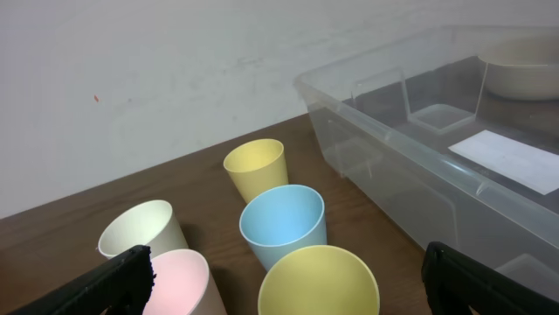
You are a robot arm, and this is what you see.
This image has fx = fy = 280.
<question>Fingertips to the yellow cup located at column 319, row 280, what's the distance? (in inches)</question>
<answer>5.7 inches.</answer>
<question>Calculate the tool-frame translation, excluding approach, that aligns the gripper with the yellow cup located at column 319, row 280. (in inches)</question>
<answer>Right 1.2 inches; down 4.4 inches.</answer>
